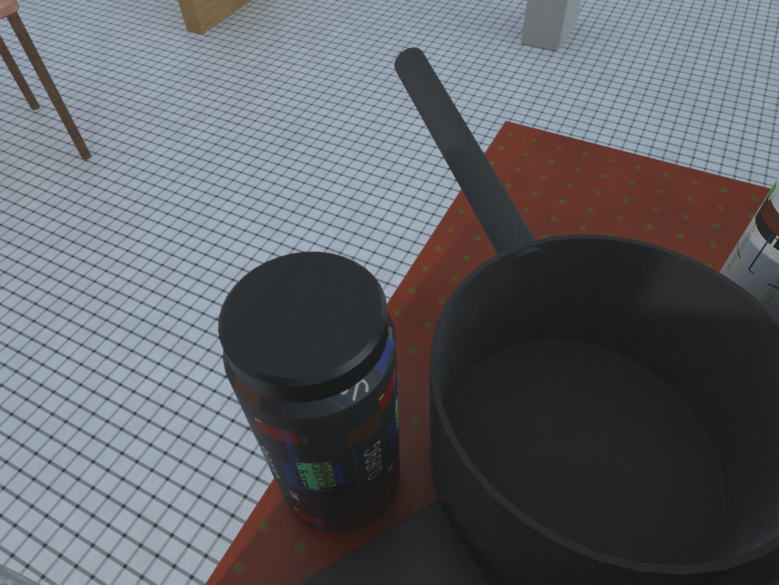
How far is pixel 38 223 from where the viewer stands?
1565 millimetres

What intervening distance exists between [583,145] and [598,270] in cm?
23.1

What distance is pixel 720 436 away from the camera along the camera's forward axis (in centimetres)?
32.2

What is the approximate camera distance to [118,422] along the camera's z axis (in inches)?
46.41

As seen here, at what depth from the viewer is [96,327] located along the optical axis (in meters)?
1.336

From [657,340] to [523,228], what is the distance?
11.0 cm

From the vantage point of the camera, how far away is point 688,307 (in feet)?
1.031

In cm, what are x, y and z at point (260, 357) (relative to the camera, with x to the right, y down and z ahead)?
(-4.4, 2.2, 19.8)

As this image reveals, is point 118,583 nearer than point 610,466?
No

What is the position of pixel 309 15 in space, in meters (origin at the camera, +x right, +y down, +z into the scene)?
(-0.318, -1.099, 2.299)

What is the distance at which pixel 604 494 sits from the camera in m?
0.313

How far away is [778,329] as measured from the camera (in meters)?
0.270

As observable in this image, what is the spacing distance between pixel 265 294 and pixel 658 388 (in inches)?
10.18

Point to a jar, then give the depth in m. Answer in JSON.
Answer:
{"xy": [317, 384], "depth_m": 0.193}

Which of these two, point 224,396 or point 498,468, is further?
point 224,396

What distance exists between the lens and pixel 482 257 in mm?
434

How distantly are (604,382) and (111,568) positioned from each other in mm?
984

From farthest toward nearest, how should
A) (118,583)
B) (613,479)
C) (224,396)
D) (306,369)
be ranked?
(224,396) > (118,583) > (613,479) > (306,369)
